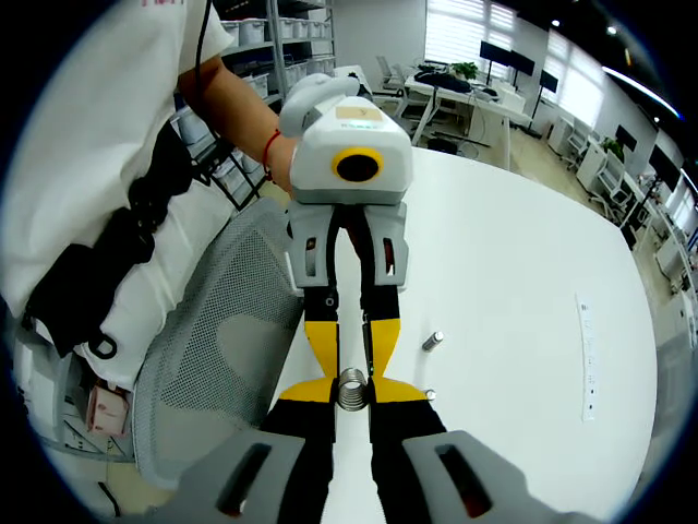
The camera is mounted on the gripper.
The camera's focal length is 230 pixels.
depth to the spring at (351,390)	0.105 m.
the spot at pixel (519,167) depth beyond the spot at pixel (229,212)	1.735 m.
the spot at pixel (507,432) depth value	0.228 m.
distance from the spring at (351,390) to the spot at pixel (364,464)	0.237 m.
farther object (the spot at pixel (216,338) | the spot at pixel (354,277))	The spot at pixel (354,277).
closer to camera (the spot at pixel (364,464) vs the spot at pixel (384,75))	The spot at pixel (364,464).
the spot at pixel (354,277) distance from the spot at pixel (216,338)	0.245 m.
